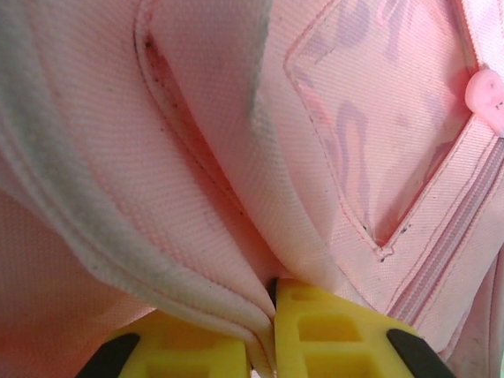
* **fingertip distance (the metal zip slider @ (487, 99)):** 13.6cm
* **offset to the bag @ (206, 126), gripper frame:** 1.2cm left, 4.8cm up and 0.2cm back
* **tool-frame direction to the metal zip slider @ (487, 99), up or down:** up
